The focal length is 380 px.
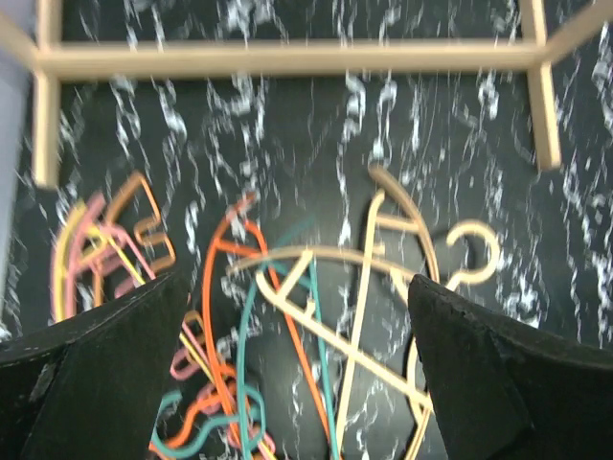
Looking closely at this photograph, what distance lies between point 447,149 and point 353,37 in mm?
183

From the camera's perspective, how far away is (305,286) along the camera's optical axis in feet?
1.418

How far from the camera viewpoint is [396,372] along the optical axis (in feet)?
1.406

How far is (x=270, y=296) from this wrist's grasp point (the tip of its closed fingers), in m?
0.244

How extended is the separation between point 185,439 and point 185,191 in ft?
0.898

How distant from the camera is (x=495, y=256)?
418 millimetres

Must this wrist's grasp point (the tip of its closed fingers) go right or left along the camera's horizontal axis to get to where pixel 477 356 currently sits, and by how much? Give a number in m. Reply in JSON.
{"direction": "right", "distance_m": 0.044}

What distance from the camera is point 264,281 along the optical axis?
39.3 centimetres

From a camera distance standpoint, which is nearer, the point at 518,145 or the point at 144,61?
the point at 144,61

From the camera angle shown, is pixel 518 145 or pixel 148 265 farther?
pixel 518 145

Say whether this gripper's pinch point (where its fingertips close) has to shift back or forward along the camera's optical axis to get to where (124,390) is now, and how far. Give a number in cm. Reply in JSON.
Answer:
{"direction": "back", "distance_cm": 5.0}

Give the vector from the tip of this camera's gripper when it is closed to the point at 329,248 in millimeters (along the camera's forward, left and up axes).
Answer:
(289, -37, 0)

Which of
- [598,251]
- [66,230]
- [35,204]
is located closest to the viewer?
[66,230]

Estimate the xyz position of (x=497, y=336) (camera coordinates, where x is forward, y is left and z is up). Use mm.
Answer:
(82, -44, -23)

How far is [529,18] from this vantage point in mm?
474

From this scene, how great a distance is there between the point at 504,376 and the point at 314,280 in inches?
13.67

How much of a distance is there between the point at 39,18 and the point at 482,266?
592mm

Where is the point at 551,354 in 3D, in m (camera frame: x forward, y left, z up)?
(0.070, -0.047, -0.023)

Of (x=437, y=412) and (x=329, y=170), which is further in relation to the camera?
(x=329, y=170)

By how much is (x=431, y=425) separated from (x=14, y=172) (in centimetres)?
56.0

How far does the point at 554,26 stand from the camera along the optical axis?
0.487m

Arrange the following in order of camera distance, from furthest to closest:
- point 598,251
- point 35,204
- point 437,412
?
1. point 598,251
2. point 35,204
3. point 437,412

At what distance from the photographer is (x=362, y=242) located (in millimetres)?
442

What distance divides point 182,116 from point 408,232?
303 millimetres

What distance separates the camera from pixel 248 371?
0.420 meters

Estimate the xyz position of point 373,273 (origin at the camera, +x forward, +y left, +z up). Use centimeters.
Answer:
(43.9, -8.6, -4.8)

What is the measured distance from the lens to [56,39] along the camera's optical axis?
17.13 inches
